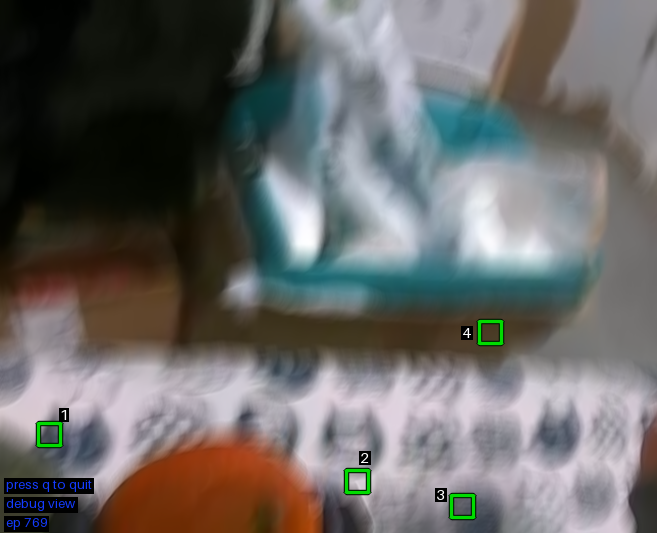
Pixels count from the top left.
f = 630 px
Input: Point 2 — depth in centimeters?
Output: Approx. 32.2 centimetres
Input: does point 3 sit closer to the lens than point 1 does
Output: No
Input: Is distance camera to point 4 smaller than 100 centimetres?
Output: Yes
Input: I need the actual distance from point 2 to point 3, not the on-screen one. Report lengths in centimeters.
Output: Approx. 6.9 centimetres
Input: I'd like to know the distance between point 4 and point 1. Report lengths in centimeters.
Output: Approx. 43.3 centimetres
